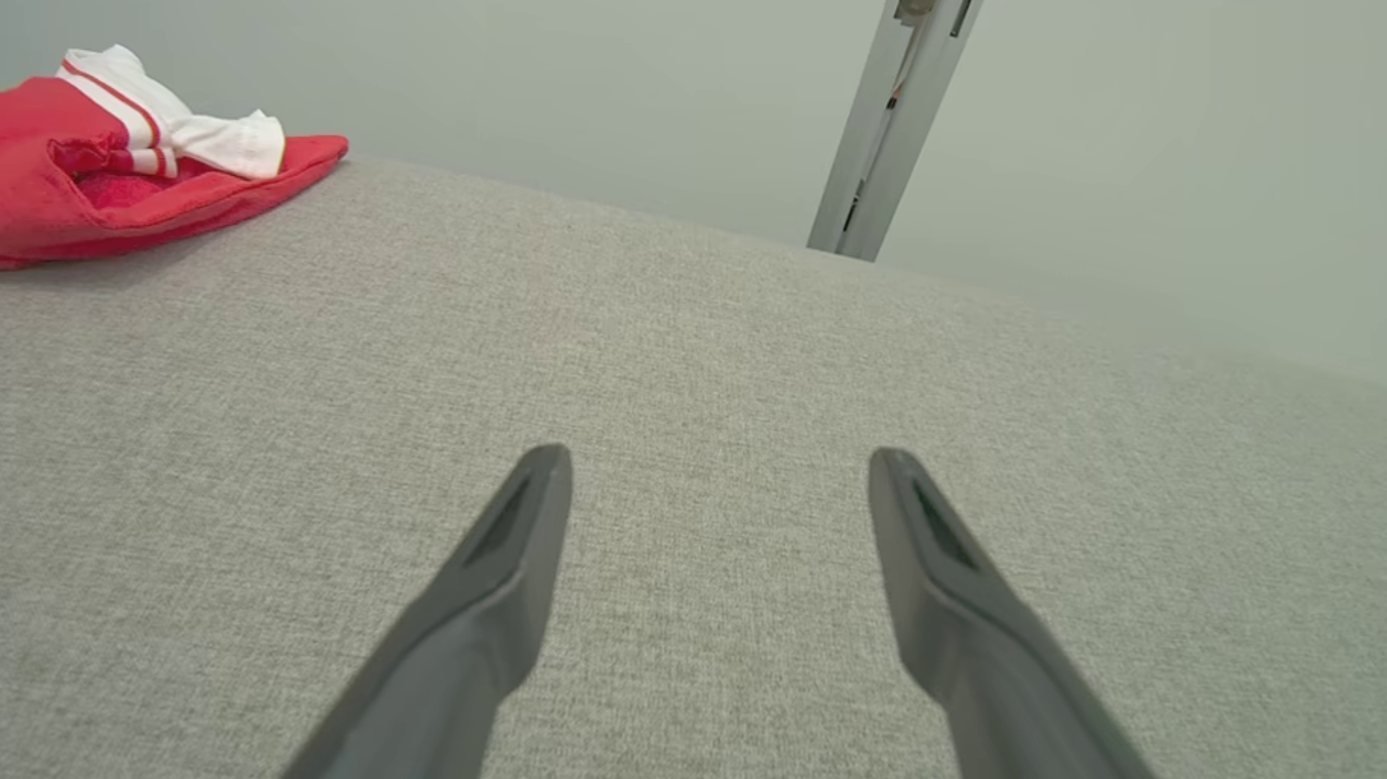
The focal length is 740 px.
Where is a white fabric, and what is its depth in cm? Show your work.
Pixel: (234, 145)
Edge pixels: (57, 74), (273, 175)
Size in the image = √((273 - 57)² + (175 - 74)²) = 238 px
Physical size ≈ 10.0 cm
Depth = focal length × physical size / size in the image = 740 × 10.0 / 238 = 31.1 cm
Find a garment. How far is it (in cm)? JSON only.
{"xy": [25, 175], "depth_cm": 23.8}
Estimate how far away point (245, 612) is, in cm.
17.9
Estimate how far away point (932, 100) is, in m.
0.670
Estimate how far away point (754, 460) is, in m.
0.258
